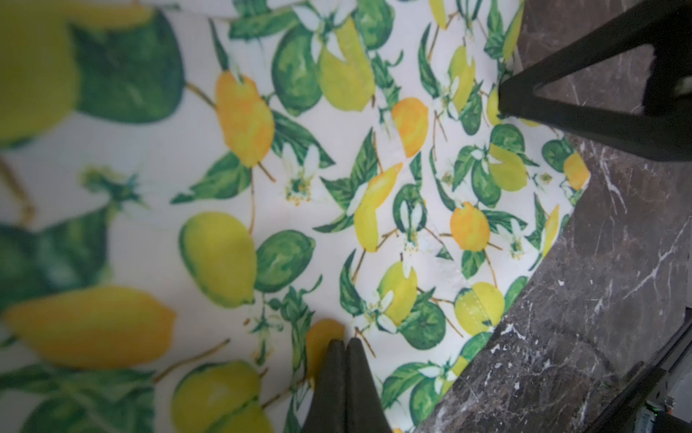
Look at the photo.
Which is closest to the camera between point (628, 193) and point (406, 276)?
point (406, 276)
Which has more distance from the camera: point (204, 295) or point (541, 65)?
point (541, 65)
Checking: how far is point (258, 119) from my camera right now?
~2.7 in
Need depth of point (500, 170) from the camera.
~5.0 in
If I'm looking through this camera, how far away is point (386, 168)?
~3.7 in
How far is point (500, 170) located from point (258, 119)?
~4.8 in
